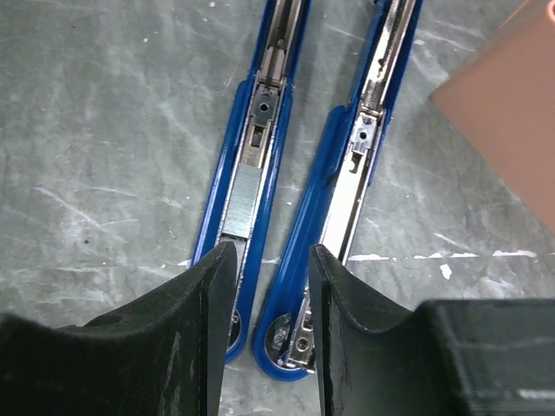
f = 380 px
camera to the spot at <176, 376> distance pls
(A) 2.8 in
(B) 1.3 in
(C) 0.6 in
A
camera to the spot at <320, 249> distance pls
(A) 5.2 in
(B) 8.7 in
A
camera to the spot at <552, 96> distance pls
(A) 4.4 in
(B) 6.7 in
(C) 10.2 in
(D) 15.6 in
B
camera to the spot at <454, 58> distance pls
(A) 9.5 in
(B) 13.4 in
A
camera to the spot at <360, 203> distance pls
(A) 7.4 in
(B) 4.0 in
A
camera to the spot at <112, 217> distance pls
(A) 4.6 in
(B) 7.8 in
B
